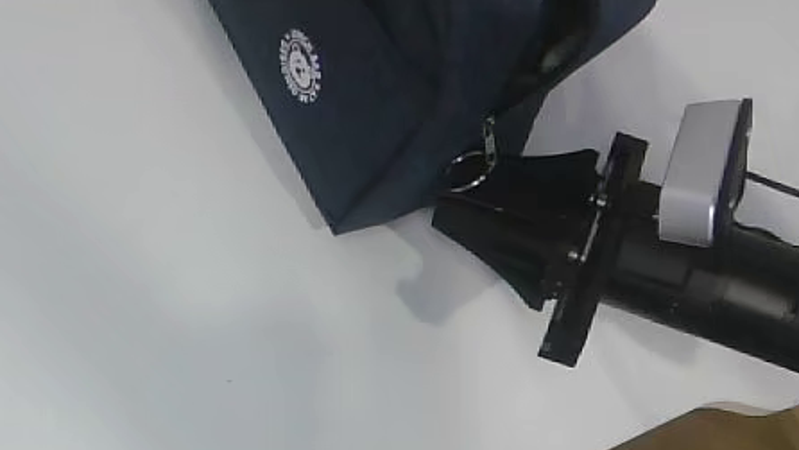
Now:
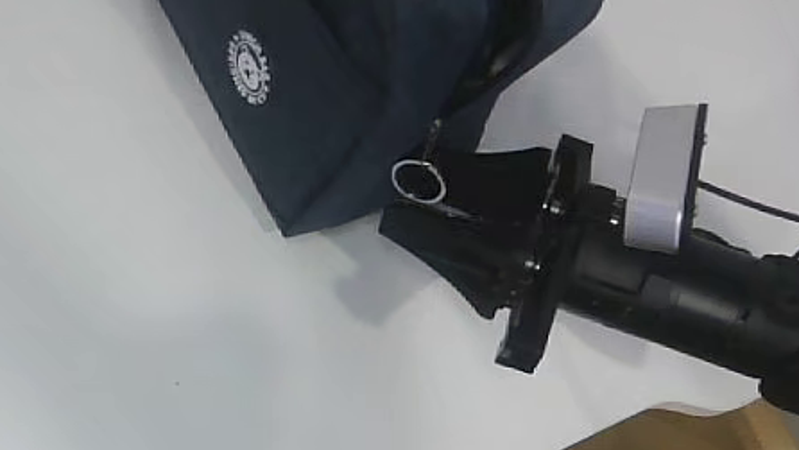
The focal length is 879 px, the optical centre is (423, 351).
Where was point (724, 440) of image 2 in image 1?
[774, 440]
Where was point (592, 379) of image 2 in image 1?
[641, 377]
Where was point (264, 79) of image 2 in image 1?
[315, 77]
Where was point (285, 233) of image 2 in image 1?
[335, 231]
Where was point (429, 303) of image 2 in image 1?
[477, 301]
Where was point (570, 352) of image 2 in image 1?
[620, 349]
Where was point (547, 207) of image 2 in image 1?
[593, 200]
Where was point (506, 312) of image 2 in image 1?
[552, 305]
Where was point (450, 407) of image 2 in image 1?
[498, 405]
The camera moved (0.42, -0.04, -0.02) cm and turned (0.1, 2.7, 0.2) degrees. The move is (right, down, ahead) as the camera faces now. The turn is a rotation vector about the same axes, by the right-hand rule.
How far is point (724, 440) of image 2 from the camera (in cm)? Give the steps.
Match in image 1: (774, 440)
Lens distortion: small
Corrected for the turn = (774, 440) rotated by (-0.1, -2.7, -0.2) degrees = (727, 439)
Disparity in x = 727 - 724 = 3 px, too small to triangulate
Depth ≈ 153.6 cm
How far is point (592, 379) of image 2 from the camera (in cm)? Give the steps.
Match in image 1: (641, 377)
Lens distortion: small
Corrected for the turn = (641, 377) rotated by (-0.1, -2.7, -0.2) degrees = (598, 378)
Disparity in x = 598 - 592 = 6 px, too small to triangulate
Depth ≈ 53.6 cm
